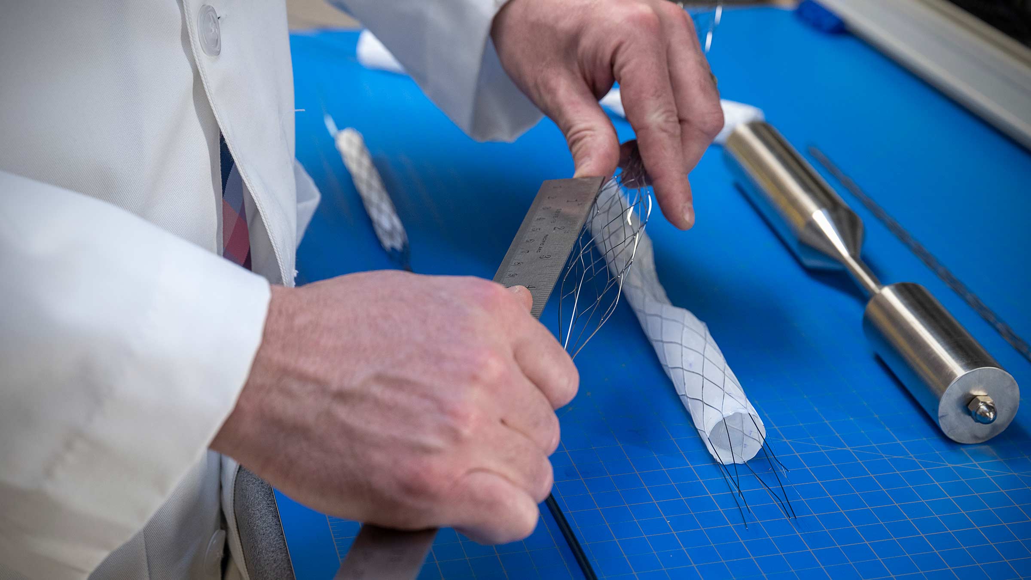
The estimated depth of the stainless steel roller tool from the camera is 0.470 m.
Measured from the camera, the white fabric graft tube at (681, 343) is 0.455 m away.
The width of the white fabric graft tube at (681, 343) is 0.026 m.
